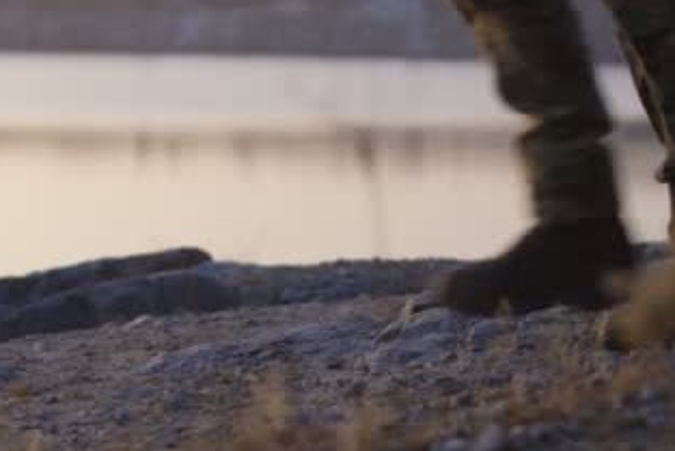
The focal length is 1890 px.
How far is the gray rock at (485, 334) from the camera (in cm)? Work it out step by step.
Edges: (467, 348), (505, 320)
Real size ~ 9.7 cm
Apparent size = sqrt((505 - 467)**2 + (348 - 320)**2) = 47 px
Distance from the camera = focal length * real size / apparent size = 1890 * 9.7 / 47 = 390.1 cm
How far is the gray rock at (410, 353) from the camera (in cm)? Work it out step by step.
Edges: (363, 360), (458, 343)
Real size ~ 19.8 cm
Apparent size = sqrt((458 - 363)**2 + (360 - 343)**2) = 97 px
Distance from the camera = focal length * real size / apparent size = 1890 * 19.8 / 97 = 385.8 cm
